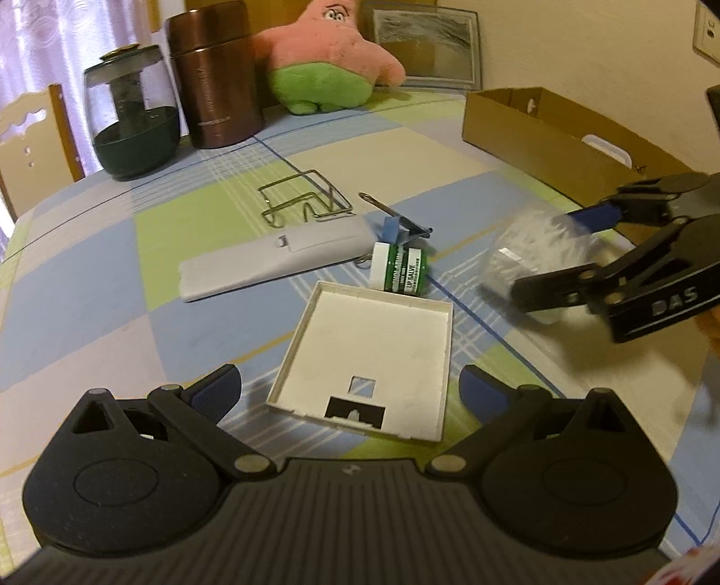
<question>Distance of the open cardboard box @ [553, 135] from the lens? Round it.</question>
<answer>Around 27 cm.</answer>
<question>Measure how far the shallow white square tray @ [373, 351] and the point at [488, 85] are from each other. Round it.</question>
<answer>Around 62 cm.</answer>
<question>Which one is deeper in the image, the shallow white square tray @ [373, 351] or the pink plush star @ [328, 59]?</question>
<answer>The pink plush star.</answer>
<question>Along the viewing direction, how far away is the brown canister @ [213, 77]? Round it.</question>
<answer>Around 32 cm.</answer>
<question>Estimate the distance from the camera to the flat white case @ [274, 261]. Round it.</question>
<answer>Around 22 cm.</answer>
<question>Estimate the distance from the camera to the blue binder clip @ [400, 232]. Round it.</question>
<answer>Around 21 cm.</answer>
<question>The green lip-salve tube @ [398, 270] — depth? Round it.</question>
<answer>Around 19 cm.</answer>
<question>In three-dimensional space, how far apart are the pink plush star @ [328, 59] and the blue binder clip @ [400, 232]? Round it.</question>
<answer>Around 31 cm.</answer>
